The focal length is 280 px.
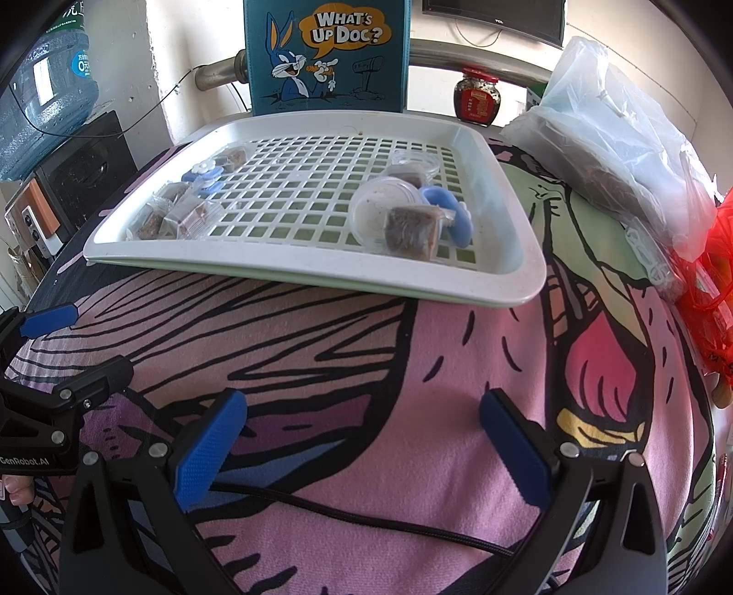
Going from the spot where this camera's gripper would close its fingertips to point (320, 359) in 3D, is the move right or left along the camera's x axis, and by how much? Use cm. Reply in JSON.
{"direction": "left", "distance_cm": 2.0}

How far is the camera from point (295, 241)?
0.154 metres

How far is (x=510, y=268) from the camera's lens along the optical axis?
0.401 feet

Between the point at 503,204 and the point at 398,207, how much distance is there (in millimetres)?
69

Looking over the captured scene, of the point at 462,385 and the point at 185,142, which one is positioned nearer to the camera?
the point at 462,385

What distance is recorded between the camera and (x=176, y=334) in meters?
0.131

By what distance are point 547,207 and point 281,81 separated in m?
0.425

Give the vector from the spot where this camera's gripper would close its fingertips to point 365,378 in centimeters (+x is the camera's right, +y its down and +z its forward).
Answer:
(0.0, -0.6, -1.0)

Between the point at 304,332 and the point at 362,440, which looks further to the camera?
the point at 304,332

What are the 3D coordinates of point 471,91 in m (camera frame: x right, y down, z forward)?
(0.175, -0.353, 0.330)

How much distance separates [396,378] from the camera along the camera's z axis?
0.119m

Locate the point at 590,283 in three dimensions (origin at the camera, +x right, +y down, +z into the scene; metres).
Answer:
(0.160, -0.018, 0.150)

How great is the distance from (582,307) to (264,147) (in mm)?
325

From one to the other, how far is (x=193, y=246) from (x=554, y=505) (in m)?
0.165

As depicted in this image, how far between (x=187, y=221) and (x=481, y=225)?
189 millimetres

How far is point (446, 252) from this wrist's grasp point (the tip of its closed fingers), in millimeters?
85

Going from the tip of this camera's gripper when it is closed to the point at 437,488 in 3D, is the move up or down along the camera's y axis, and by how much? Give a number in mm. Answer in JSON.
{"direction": "down", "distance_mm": 32}

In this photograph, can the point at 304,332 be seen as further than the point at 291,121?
No

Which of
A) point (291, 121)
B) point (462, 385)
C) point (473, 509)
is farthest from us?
point (291, 121)

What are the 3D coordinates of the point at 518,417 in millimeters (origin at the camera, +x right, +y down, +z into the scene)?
(52, 36, 79)

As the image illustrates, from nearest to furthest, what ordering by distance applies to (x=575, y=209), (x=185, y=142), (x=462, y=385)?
(x=462, y=385), (x=575, y=209), (x=185, y=142)

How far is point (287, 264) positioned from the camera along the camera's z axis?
0.108 m

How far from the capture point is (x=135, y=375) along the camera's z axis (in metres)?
0.114

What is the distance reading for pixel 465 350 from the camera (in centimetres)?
12.6

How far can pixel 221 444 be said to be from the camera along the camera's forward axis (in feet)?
0.264

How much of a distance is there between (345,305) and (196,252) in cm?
7.9

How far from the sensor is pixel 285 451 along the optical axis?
99 mm
